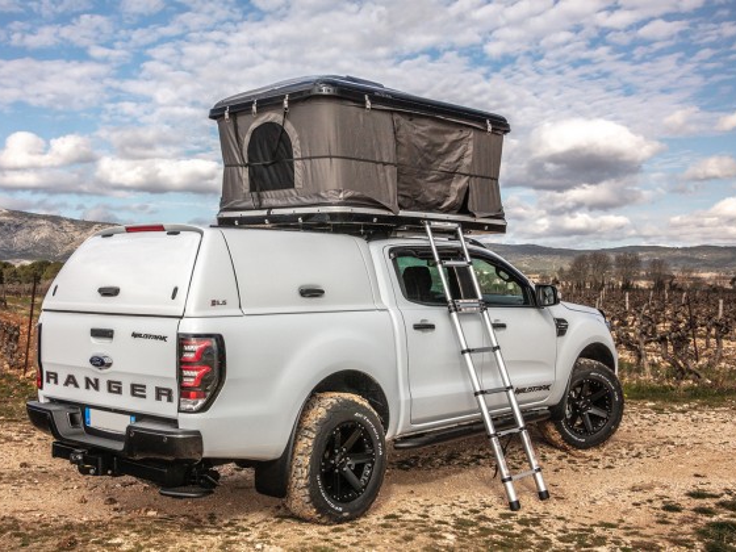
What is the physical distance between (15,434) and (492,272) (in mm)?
5340

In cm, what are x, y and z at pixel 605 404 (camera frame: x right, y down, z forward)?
(224, 121, 857)

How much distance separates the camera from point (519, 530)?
19.2 feet

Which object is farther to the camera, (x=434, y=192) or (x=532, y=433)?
(x=532, y=433)

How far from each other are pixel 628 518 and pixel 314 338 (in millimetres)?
2538

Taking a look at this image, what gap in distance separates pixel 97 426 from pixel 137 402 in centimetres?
43

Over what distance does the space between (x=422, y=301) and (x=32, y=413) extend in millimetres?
2857

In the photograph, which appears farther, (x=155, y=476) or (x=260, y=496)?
(x=260, y=496)

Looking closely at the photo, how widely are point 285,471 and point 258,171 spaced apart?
8.86ft

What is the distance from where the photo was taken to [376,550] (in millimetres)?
5265

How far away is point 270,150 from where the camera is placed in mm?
7051

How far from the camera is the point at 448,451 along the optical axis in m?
8.30

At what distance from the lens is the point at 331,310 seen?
591 centimetres

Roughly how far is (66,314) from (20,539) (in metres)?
1.43

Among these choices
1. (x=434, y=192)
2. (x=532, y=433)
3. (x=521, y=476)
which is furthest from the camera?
(x=532, y=433)

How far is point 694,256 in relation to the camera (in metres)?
75.6

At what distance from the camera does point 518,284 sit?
303 inches

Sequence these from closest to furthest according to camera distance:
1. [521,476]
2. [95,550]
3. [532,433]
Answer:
[95,550] → [521,476] → [532,433]

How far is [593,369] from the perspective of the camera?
8.33m

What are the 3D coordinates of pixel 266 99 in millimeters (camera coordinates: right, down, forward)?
(-797, -1384, 6964)

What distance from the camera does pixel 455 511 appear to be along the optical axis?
6240 mm

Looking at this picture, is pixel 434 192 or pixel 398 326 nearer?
pixel 398 326

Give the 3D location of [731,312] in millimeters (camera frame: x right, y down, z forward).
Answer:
(13019, 1295, 32639)
